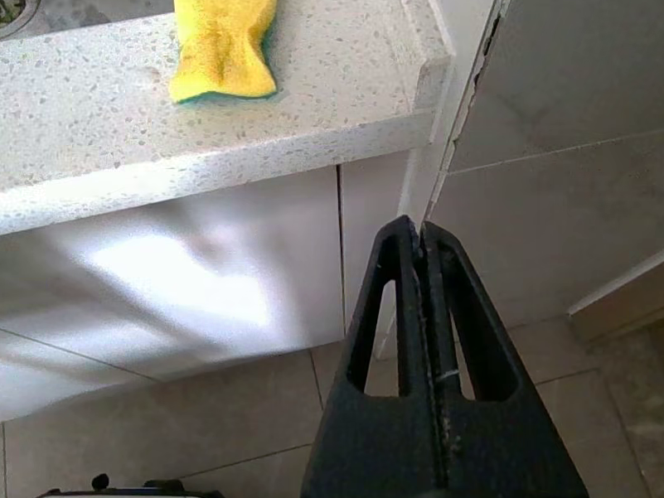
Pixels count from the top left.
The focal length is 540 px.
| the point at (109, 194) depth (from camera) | 12.7 inches |
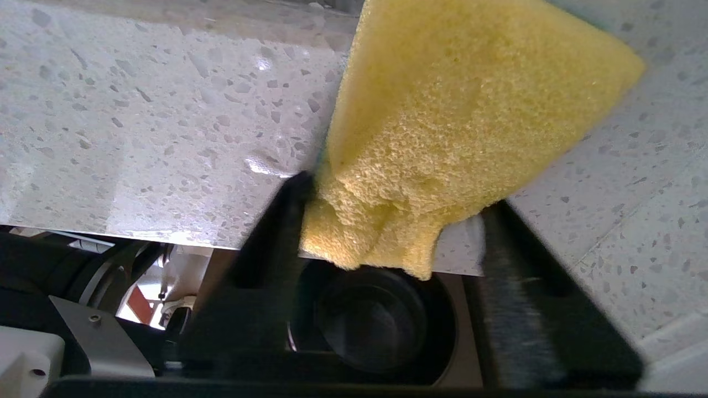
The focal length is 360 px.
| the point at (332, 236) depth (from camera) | 4.5 inches |
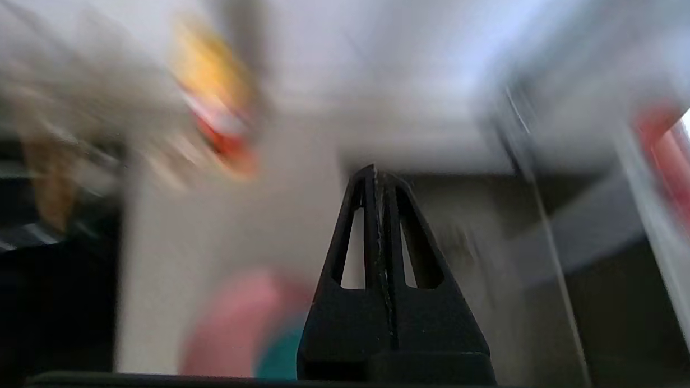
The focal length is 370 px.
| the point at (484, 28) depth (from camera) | 18.7 inches |
